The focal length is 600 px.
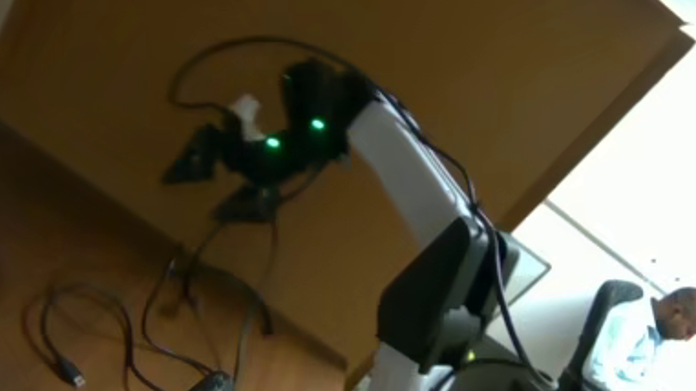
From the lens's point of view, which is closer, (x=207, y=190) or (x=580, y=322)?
(x=207, y=190)

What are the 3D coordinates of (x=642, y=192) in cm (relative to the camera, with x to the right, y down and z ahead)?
(119.5, -1.1, 233.9)

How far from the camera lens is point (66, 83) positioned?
1.005 meters

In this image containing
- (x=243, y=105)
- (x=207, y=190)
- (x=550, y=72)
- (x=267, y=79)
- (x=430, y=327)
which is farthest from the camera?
(x=207, y=190)

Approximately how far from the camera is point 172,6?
933 mm

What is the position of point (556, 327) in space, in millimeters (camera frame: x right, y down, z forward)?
(952, 604, 2653)

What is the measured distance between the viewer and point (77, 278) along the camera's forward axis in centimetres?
85.4

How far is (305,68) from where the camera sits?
70.3cm

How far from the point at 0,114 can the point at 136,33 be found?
0.296 m

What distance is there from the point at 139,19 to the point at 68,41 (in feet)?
0.430

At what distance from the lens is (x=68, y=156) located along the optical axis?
1052 millimetres

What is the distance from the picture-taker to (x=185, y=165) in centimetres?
70.0

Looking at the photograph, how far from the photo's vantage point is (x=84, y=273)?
0.871 meters

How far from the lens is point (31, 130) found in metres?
1.046

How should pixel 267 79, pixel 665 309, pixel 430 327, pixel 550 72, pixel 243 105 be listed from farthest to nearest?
pixel 665 309, pixel 267 79, pixel 550 72, pixel 243 105, pixel 430 327

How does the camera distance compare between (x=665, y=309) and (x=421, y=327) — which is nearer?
(x=421, y=327)

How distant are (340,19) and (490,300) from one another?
52.7 cm

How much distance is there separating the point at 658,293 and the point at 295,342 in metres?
1.993

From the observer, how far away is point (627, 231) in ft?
7.886

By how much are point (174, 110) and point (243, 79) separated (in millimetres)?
134

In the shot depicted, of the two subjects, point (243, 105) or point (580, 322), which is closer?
point (243, 105)

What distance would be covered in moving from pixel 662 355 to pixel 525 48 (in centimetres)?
220.8

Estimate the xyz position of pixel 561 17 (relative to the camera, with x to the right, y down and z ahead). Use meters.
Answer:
(0.310, -0.259, 0.843)
